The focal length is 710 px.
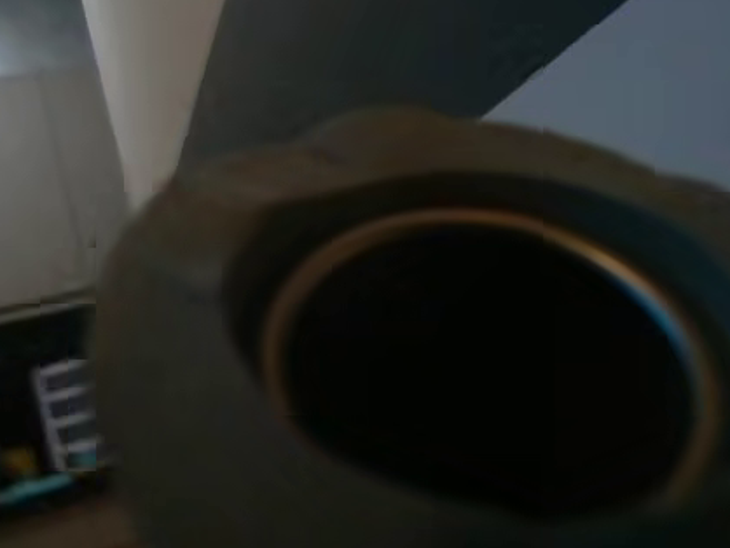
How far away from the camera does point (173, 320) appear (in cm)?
10.6

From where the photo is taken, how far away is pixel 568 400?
0.12 meters

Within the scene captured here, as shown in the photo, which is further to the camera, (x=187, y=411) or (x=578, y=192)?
(x=578, y=192)

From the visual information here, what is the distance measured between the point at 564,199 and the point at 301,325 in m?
0.06

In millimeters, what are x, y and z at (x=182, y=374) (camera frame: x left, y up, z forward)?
(26, -14, 98)

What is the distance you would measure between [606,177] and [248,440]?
0.291 ft

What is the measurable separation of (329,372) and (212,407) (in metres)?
0.03

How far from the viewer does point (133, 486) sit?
86 mm

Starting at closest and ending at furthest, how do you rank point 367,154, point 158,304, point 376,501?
point 376,501
point 158,304
point 367,154

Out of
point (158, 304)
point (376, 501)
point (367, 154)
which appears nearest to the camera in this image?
point (376, 501)

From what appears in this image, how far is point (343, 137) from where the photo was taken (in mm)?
158

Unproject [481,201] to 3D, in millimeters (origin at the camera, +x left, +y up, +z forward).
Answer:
(-23, 15, 145)

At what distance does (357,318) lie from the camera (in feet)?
0.42

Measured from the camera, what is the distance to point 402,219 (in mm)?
143

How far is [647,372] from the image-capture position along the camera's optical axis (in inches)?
4.90

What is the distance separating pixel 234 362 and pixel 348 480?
27 mm

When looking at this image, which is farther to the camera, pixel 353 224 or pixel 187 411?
pixel 353 224

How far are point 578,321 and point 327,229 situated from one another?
49 mm

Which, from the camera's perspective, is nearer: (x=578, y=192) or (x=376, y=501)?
(x=376, y=501)

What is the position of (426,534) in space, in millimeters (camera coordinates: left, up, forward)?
(-7, -28, 76)

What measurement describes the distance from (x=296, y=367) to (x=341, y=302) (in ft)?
0.05

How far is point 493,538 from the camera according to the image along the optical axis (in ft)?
0.26

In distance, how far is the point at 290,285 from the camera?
124 mm
